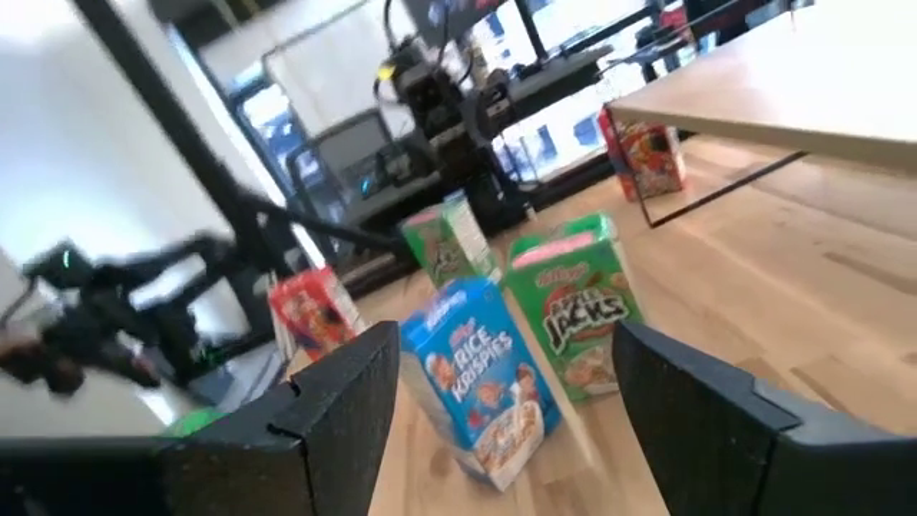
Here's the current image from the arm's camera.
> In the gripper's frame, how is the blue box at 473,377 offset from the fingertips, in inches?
left: 0.3 in, down: 4.5 in, forward: 5.9 in
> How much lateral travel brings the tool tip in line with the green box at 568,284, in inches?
right: 2.1 in
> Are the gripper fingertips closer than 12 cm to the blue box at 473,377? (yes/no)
no
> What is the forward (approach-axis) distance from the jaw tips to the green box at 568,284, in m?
0.179 m
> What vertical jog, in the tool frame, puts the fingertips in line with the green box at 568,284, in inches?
down: 2.5 in
